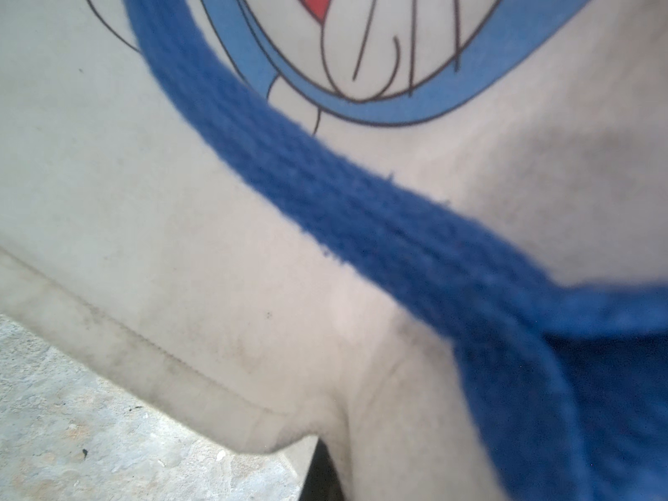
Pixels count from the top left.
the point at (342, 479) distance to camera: 7 centimeters
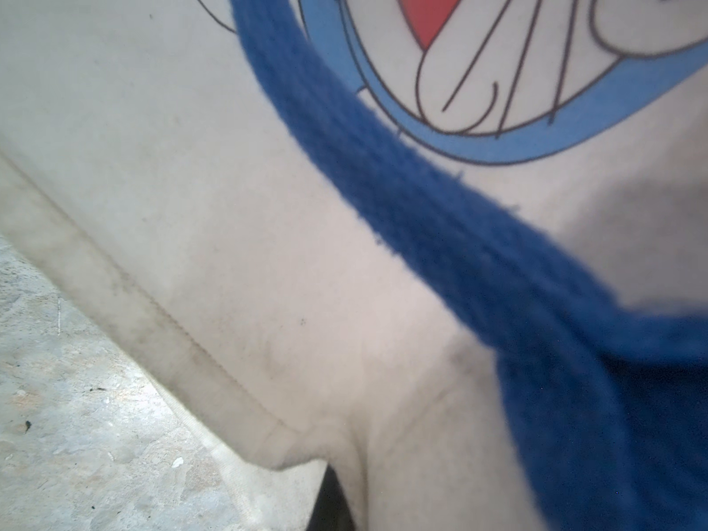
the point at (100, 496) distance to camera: 22 centimeters
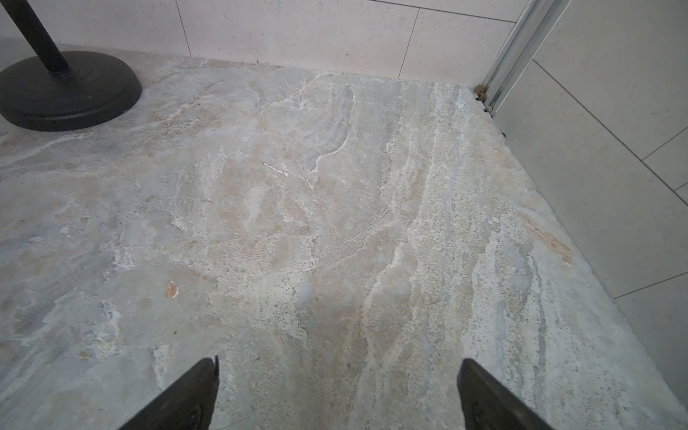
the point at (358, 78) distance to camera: 36 centimeters
